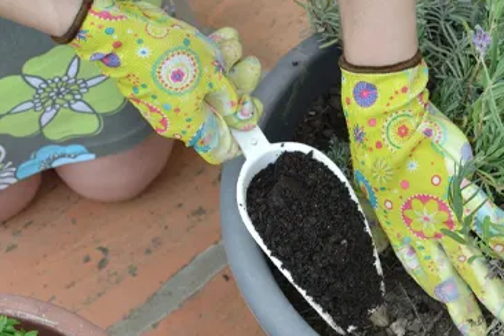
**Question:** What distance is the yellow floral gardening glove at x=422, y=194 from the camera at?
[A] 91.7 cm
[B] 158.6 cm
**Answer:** [A]

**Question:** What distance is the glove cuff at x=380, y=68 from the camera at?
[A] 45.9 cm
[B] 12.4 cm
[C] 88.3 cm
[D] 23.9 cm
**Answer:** [C]

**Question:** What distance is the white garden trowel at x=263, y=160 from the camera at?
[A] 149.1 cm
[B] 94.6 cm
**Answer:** [B]

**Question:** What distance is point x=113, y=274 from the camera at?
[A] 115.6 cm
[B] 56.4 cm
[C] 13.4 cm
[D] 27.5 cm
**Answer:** [A]

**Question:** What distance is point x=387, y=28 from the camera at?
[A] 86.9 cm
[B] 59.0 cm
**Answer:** [A]

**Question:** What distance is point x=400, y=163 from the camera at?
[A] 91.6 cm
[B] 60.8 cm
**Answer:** [A]

